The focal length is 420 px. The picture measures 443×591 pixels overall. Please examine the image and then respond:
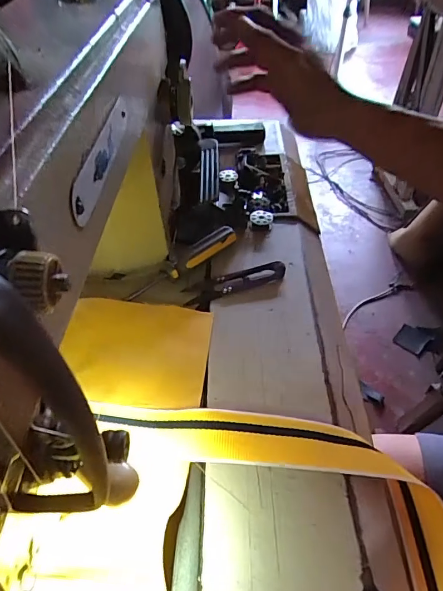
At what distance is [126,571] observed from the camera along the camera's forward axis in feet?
0.780

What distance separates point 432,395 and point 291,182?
0.583 m

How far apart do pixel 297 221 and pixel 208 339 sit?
0.199 m

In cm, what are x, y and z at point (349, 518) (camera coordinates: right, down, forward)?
(7.9, 13.8, 26.1)

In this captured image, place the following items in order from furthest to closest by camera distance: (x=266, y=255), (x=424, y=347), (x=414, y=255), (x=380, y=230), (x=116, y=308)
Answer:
(x=380, y=230), (x=414, y=255), (x=424, y=347), (x=266, y=255), (x=116, y=308)

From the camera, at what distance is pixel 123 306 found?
36.9 centimetres

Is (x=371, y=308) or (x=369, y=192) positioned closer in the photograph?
(x=371, y=308)

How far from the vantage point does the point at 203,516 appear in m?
0.258

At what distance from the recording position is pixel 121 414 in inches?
11.99

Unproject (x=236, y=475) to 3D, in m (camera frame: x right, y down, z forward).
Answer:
(0.010, 0.115, 0.270)

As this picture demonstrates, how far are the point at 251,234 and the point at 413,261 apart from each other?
129.7 centimetres

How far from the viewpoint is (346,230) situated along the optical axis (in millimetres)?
1773

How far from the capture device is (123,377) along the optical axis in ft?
1.087

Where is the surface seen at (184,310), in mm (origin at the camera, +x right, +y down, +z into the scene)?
(-33, 13, 372)

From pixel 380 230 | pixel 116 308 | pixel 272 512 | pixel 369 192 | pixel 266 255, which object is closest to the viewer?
pixel 272 512

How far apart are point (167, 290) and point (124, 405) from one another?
12.2 cm

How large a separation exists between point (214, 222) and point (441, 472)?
13.48 inches

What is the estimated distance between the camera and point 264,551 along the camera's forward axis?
0.805 feet

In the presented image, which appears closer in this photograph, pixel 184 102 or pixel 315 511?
pixel 315 511

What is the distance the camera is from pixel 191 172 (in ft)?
1.694

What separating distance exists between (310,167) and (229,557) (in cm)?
203.6

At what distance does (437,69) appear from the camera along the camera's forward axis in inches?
59.52

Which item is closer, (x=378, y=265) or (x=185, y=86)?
(x=185, y=86)
